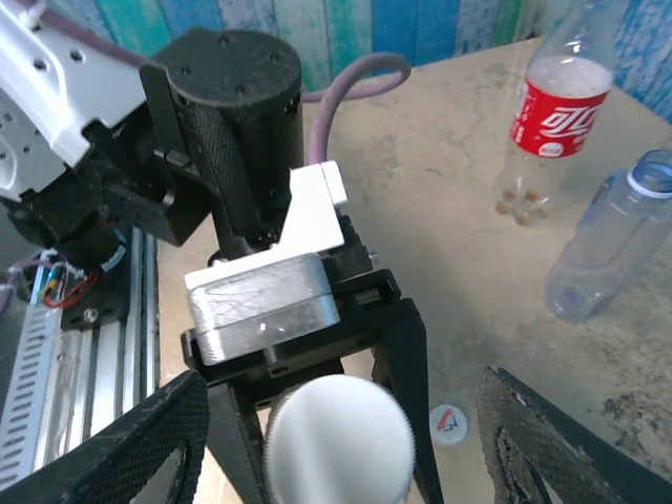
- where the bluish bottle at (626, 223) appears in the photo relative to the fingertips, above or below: above
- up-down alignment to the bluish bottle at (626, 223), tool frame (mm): down: 45
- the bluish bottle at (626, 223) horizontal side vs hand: right
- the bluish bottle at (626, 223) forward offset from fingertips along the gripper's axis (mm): 199
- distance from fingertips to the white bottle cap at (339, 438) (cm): 1
